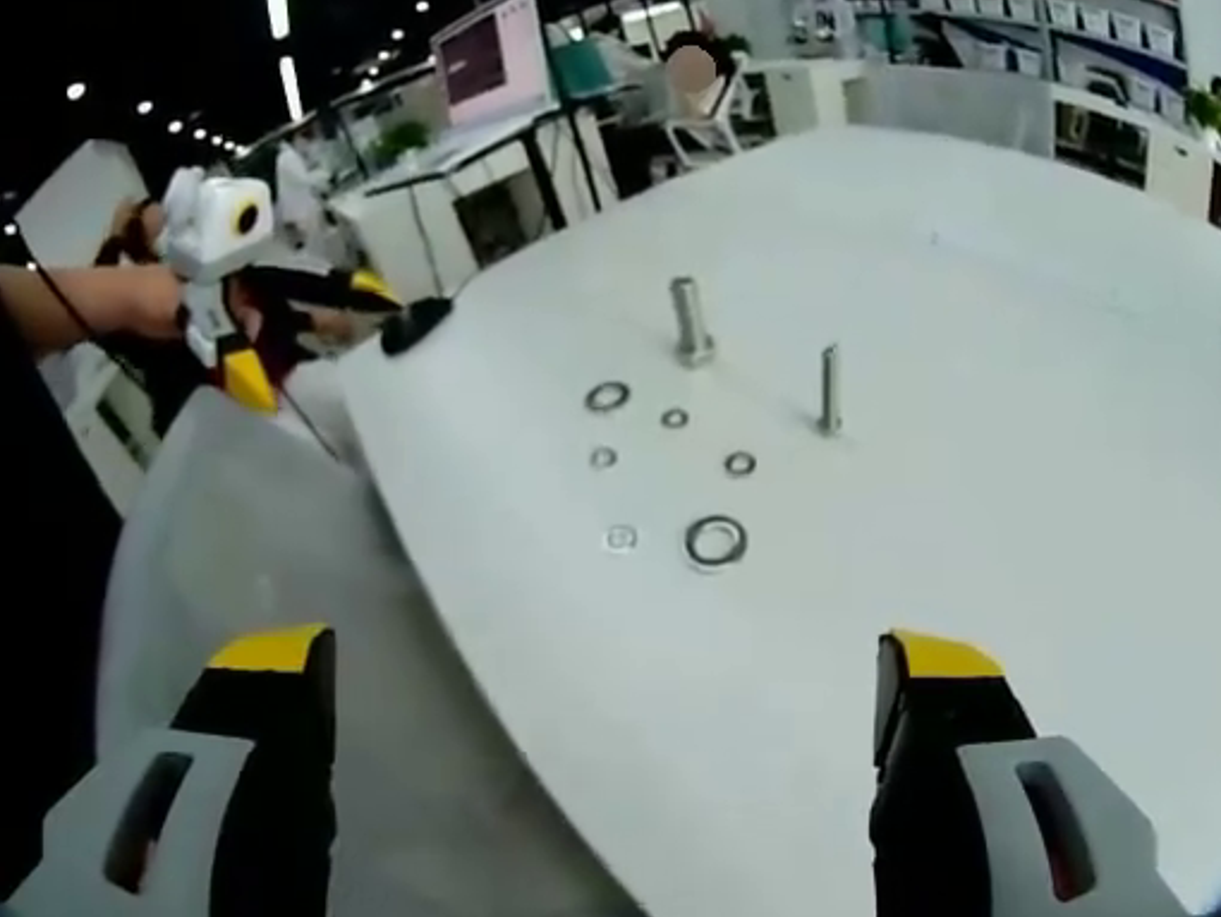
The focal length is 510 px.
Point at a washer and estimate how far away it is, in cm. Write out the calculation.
Pixel: (717, 539)
Edges: (685, 542), (748, 542)
Size in pixels = 748 - 685 = 63 px
True size ≈ 3.3 cm
Depth = focal length * true size / size in pixels = 510 * 3.3 / 63 = 26.7 cm
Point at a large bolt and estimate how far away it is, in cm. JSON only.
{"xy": [695, 345], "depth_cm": 37.3}
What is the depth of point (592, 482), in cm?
31.8
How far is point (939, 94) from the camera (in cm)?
75.0
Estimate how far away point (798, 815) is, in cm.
14.0
